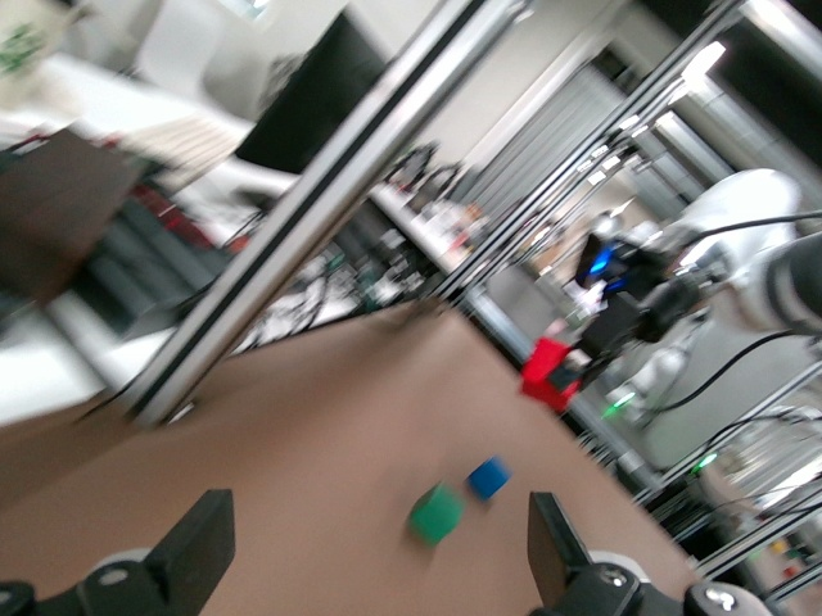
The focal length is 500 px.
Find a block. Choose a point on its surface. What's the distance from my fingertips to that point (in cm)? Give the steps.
Where the fingertips would meet: at (383, 501), depth ≈ 16.4 cm
Block: at (434, 516), depth ≈ 66.4 cm
Ahead = object depth − fingertip depth = 66.4 − 16.4 = 50.0 cm
Right of the fingertips ≈ 3.7 cm
Down from the fingertips ≈ 20.9 cm
Distance = √(ahead² + right² + down²) = √(50.0² + 3.7² + 20.9²) = 54.3 cm
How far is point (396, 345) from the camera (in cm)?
109.7
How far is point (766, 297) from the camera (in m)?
0.52
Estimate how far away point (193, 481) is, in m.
0.47
